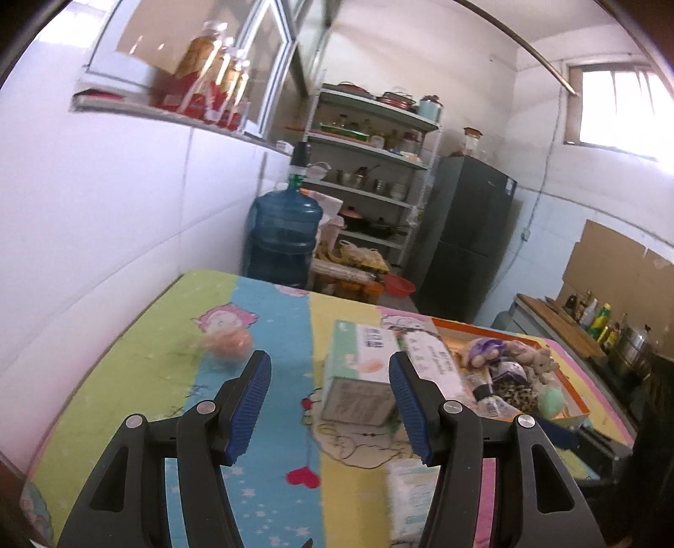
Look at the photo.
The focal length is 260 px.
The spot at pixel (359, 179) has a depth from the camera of 198.3 cm.
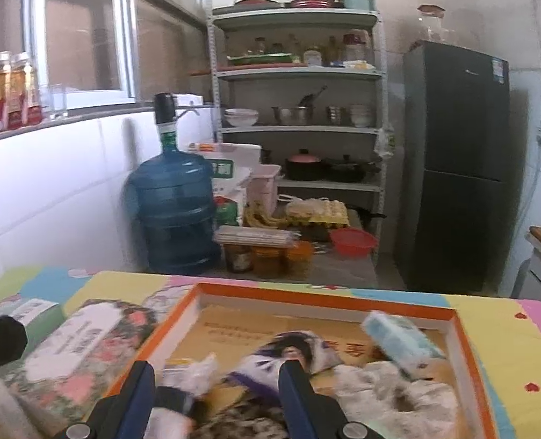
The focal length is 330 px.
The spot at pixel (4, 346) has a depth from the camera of 8.8 cm.
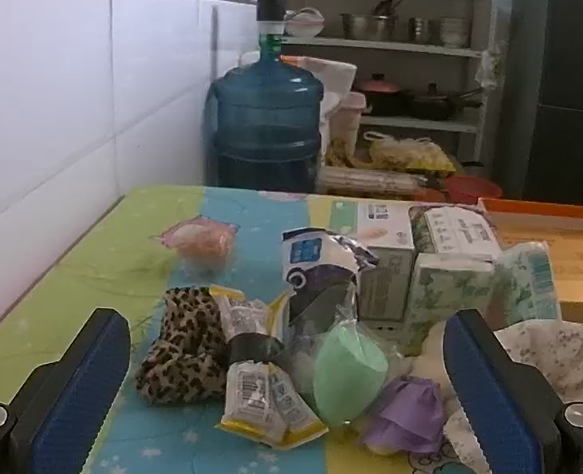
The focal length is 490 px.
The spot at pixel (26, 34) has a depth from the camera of 37.3 cm.
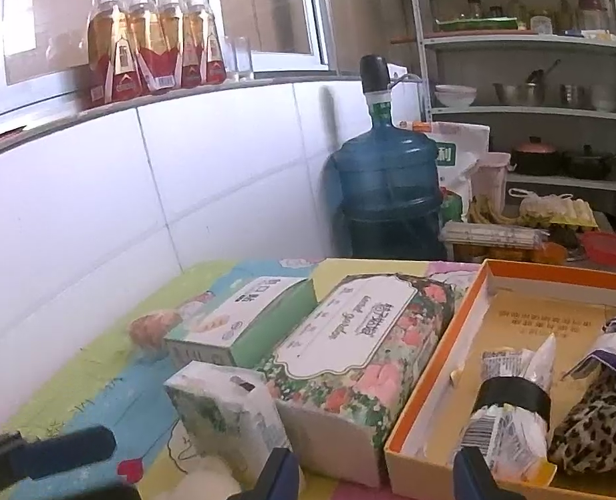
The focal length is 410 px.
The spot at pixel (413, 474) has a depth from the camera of 16.0 cm.
